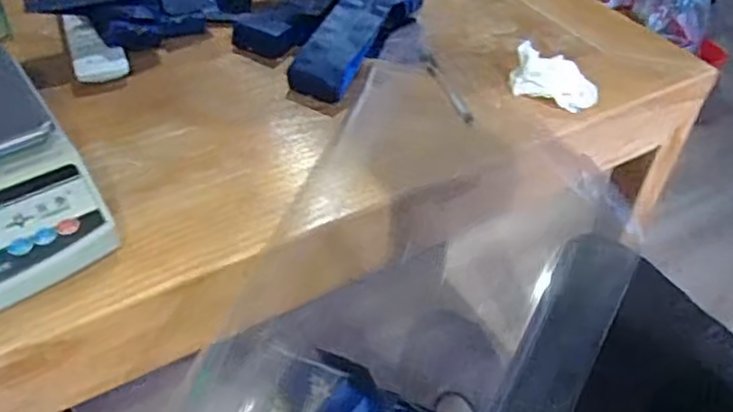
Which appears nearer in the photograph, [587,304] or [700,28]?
[587,304]

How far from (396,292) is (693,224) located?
0.817 metres

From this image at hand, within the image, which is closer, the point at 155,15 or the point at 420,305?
the point at 155,15

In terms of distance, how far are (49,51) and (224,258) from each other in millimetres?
366

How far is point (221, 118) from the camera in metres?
0.628

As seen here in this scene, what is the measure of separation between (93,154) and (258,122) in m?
0.150

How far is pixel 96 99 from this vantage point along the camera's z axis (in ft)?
2.072

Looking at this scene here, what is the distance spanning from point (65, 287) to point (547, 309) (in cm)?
32.9

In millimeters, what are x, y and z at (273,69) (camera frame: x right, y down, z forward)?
(-100, -147, 697)

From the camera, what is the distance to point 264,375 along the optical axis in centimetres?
122.8

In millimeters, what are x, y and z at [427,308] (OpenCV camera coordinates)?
(124, 210, 1360)

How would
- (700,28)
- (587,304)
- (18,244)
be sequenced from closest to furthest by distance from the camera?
(587,304), (18,244), (700,28)

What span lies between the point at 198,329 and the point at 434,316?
883 millimetres

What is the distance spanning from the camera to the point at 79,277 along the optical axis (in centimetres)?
47.3

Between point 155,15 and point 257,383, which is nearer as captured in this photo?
point 155,15

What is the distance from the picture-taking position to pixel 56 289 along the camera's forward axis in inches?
18.26

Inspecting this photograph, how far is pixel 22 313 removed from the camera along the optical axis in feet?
1.477

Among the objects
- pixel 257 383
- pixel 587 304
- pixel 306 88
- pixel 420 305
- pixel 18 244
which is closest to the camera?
pixel 587 304

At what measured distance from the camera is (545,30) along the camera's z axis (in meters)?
0.807

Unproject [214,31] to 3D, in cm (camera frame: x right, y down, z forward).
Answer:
(-17.6, -20.3, 75.2)

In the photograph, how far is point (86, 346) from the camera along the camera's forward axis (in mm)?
472

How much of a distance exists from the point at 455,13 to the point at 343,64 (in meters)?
0.218

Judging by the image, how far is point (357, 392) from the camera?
283 mm
